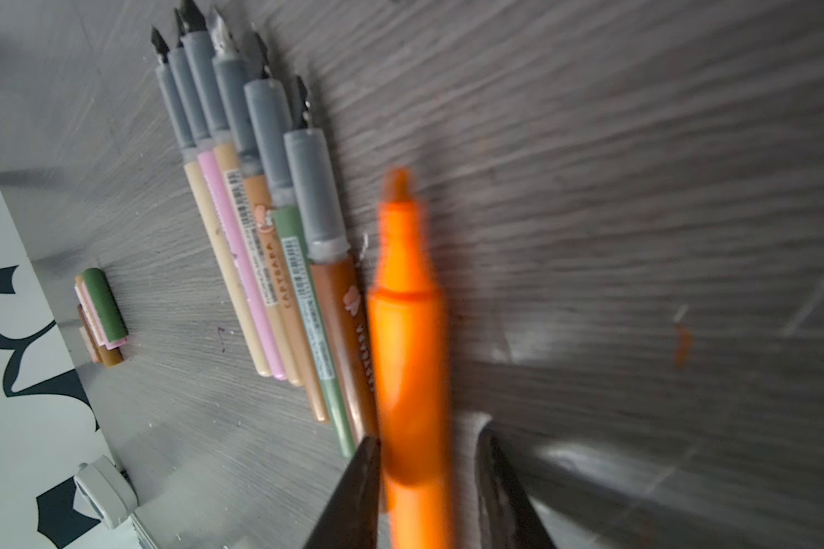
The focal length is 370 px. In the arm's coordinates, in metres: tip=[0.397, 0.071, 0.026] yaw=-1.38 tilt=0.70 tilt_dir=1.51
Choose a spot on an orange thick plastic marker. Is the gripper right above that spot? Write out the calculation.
Orange thick plastic marker: at (408, 310)
Going straight down, the gripper lands at: (428, 453)
Error right in the image ≈ -0.003 m
Error up in the image ≈ 0.038 m
Image right, in the arm's axes = (cos(yaw), sin(yaw)) = (cos(-1.38), sin(-1.38)) = (0.190, -0.982)
Image up, in the arm's axes = (-sin(yaw), cos(yaw)) = (0.982, 0.190)
Move = error right × image right + error up × image up = -0.003 × (0.190, -0.982) + 0.038 × (0.982, 0.190) = (0.037, 0.010) m
Goal = tip + move = (0.397, 0.071) + (0.037, 0.010) = (0.434, 0.081) m
Distance to move = √(0.037² + 0.010²) = 0.038 m
Lined up (within 0.02 m)? 0.038 ≥ 0.02, so no
